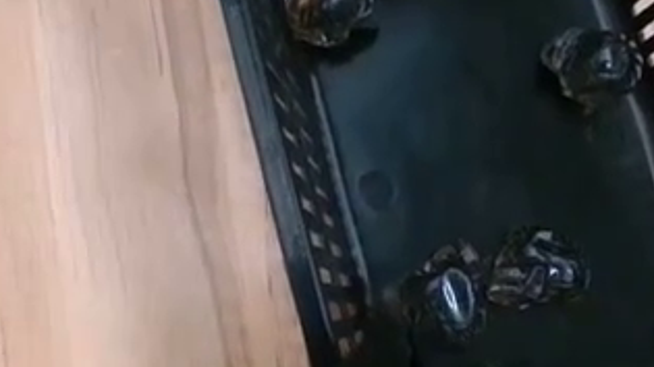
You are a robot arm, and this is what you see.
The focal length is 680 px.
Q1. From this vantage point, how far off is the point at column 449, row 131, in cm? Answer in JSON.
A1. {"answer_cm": 17.3}

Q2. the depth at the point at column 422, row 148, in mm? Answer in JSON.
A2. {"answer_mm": 172}

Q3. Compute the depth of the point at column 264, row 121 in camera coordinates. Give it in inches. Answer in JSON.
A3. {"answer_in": 4.7}

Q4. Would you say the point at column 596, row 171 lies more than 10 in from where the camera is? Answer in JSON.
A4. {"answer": false}

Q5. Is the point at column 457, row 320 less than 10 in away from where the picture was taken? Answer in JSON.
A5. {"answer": true}

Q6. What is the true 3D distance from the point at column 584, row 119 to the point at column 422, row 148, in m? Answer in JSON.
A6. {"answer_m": 0.043}

